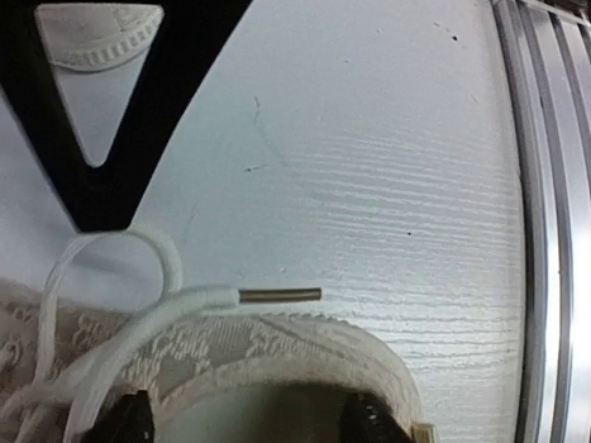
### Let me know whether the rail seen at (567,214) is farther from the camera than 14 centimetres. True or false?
true

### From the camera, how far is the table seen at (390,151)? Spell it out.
twenty-one centimetres

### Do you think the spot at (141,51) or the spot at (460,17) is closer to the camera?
the spot at (141,51)

